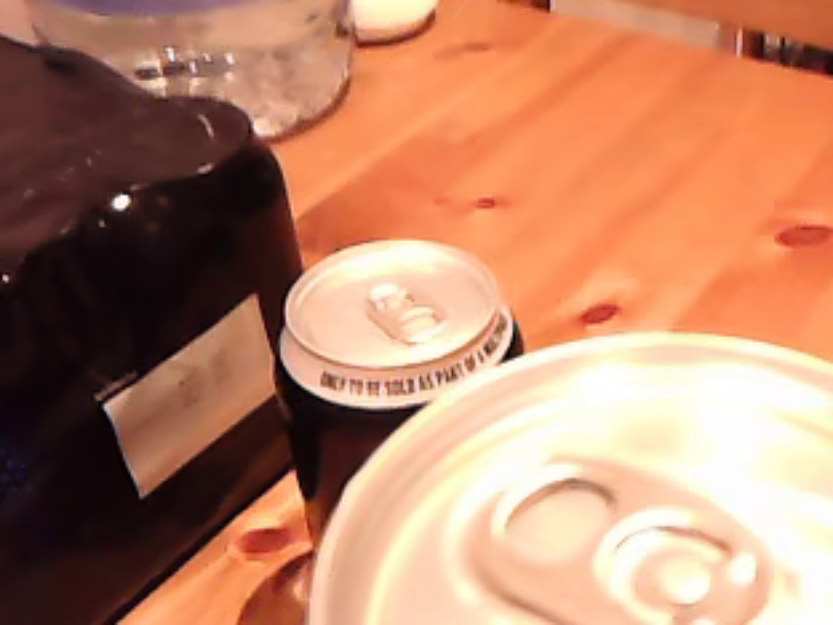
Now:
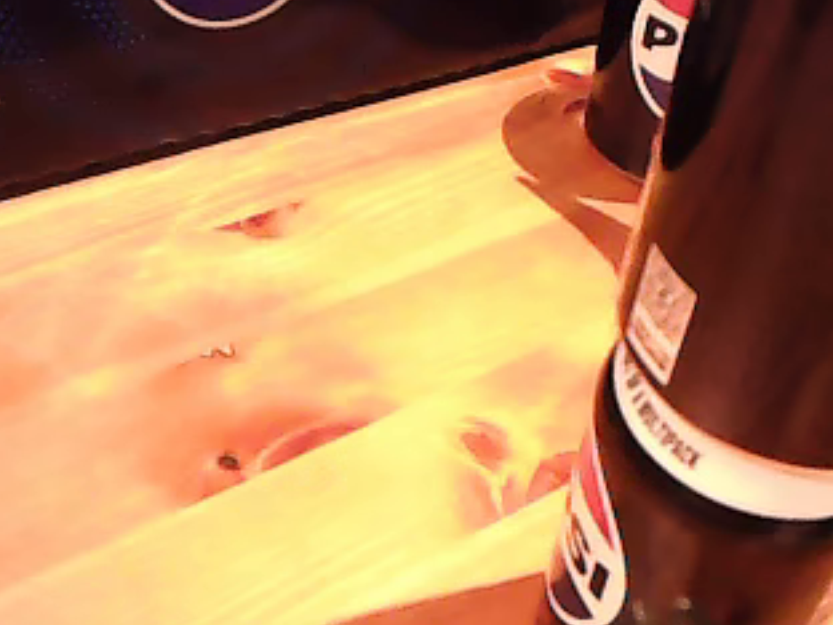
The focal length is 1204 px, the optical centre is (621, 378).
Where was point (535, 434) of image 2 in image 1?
out of view
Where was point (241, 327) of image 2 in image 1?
out of view
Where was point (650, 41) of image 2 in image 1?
hidden
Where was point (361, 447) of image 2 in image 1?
out of view
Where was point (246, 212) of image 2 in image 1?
out of view
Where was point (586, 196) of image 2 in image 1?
out of view
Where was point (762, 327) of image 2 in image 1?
out of view
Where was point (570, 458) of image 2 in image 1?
out of view
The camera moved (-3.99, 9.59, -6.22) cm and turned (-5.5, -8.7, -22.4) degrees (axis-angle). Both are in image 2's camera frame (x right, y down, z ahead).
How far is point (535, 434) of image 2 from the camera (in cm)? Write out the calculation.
Same point in image 1: out of view, so can't triangulate
Estimated depth ≈ 35.0 cm
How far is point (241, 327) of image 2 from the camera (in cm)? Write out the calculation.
Same point in image 1: out of view, so can't triangulate
Estimated depth ≈ 35.8 cm
